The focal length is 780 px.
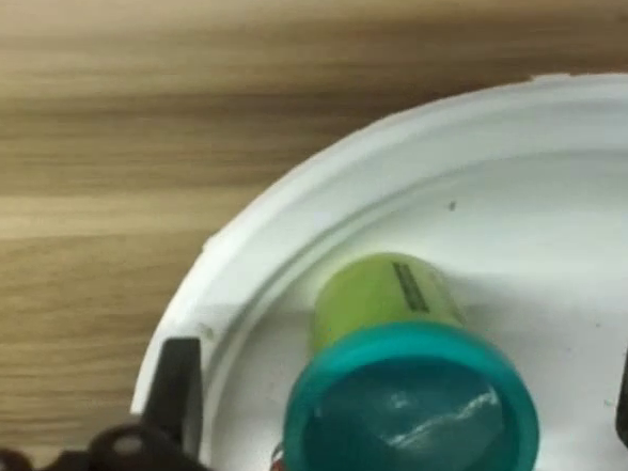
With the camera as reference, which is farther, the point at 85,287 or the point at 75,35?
the point at 85,287

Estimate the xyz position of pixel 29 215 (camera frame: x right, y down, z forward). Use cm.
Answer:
(-7.3, -0.5, 19.7)

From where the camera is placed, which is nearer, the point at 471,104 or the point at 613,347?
the point at 471,104

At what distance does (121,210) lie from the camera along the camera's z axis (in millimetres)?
197

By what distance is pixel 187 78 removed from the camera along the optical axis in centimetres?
18.4

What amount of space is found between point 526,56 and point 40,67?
4.43 inches

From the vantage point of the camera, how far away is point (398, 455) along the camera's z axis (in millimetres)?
162

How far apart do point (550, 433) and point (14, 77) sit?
0.550 ft

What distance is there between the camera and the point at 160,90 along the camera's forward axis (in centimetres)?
18.5

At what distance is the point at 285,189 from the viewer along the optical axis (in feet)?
0.57

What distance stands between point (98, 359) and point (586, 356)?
13.1 cm

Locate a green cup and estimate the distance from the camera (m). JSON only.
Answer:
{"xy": [413, 436], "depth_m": 0.161}

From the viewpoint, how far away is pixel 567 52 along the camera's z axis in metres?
0.18

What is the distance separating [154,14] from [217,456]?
4.64 inches

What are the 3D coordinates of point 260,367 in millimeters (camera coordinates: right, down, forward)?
(-14, 35, 206)

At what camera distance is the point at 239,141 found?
189 mm

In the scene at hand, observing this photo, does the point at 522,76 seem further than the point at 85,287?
No

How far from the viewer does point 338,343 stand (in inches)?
6.06
